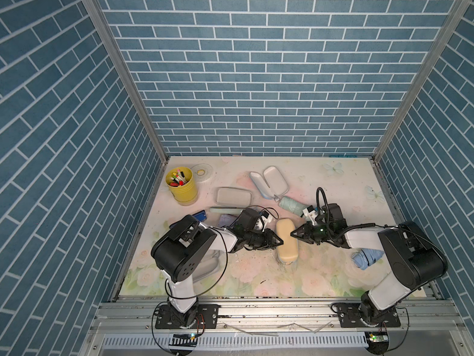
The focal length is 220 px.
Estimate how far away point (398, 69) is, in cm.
90.9
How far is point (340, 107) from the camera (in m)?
1.037
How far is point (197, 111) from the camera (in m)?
1.055
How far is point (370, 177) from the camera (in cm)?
117.4
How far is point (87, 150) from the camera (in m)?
0.721
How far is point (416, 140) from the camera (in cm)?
96.7
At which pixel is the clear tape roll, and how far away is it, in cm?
(201, 172), 116.5 cm
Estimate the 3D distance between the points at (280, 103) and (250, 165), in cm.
36.1
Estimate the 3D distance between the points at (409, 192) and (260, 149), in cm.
74.3
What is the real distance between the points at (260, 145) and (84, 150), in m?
0.753
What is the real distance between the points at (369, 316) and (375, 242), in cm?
26.9
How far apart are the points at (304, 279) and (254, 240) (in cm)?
24.7
